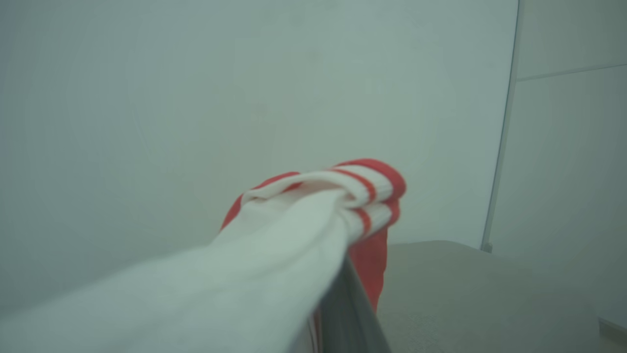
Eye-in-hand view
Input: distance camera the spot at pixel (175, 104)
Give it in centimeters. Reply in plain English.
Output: About 54.7 cm from the camera.
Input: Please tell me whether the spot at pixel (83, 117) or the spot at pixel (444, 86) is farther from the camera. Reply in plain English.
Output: The spot at pixel (444, 86) is the farther one.
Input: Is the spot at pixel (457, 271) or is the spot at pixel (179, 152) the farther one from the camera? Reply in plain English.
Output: The spot at pixel (457, 271) sits farther back.
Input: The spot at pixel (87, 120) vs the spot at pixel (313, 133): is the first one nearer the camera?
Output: Yes.
